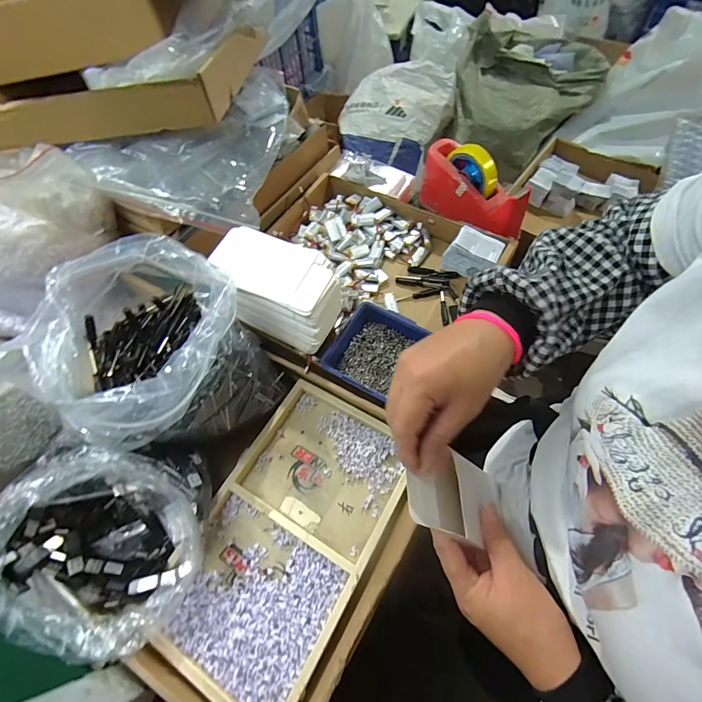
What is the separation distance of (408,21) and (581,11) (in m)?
0.93

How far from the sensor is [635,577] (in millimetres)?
181

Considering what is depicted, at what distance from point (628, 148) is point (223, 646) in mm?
1596

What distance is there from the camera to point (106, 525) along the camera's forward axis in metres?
0.42

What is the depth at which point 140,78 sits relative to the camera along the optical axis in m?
0.47

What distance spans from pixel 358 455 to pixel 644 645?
0.33 metres

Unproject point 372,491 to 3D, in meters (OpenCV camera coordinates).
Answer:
(0.027, 0.174, 0.452)

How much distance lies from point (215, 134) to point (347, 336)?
350mm

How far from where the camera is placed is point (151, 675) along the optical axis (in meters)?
0.35

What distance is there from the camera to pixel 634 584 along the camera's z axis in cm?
18.1

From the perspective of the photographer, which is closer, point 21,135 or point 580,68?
point 21,135

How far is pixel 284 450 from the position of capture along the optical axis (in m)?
0.48

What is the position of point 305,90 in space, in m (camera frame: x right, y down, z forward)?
(-0.196, -1.135, 1.592)

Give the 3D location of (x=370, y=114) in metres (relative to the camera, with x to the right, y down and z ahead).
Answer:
(0.067, -0.811, 1.251)

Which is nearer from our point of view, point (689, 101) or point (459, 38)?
point (689, 101)

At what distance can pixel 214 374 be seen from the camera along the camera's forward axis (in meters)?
0.39

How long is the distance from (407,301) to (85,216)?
489 millimetres

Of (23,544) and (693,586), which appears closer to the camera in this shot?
(693,586)

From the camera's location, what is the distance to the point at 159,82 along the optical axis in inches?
18.49

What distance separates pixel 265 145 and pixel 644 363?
22.73 inches

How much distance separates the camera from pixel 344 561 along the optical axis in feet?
1.32

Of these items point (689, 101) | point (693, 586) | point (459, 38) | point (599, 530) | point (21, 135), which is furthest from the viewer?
point (459, 38)

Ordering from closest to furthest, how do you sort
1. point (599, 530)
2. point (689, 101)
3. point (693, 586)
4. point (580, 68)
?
1. point (693, 586)
2. point (599, 530)
3. point (689, 101)
4. point (580, 68)
